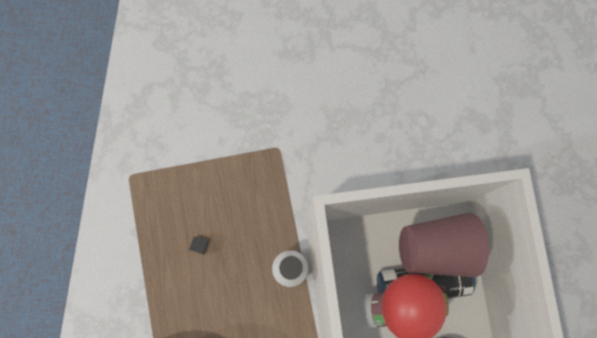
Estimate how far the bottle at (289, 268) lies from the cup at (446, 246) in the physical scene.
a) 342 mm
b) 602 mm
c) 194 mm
c) 194 mm
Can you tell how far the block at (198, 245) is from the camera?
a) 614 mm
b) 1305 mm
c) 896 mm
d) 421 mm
c) 896 mm
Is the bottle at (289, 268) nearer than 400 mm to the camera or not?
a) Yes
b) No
b) No
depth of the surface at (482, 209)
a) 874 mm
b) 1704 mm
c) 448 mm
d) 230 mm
a) 874 mm
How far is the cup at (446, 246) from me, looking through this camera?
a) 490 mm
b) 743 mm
b) 743 mm
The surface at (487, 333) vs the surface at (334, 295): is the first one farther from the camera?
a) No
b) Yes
b) Yes
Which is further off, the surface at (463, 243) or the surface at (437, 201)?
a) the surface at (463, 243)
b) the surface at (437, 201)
b) the surface at (437, 201)
